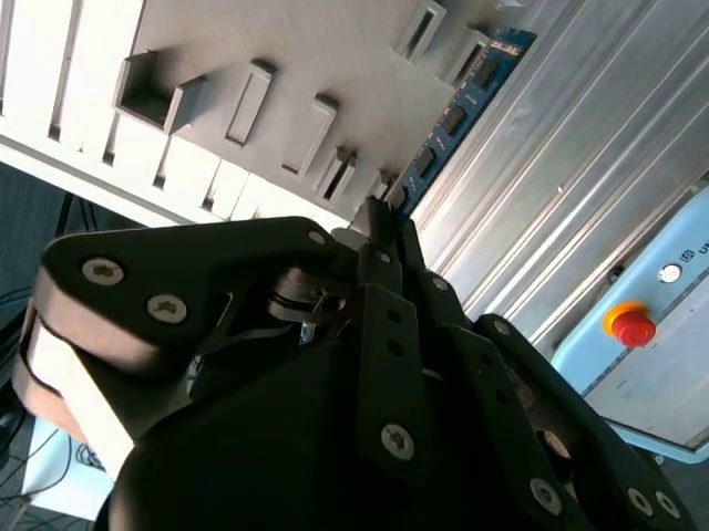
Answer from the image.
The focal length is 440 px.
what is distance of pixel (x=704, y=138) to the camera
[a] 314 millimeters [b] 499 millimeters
[a]

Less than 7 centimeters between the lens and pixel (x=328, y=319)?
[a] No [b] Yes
[a]

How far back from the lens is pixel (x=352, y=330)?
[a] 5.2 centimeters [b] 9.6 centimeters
[b]

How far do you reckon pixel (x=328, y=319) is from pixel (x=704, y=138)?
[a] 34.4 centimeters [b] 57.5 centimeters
[a]

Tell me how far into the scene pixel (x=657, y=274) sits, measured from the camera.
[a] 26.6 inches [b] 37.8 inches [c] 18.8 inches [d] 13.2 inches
[d]

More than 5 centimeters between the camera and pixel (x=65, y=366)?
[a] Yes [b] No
[a]

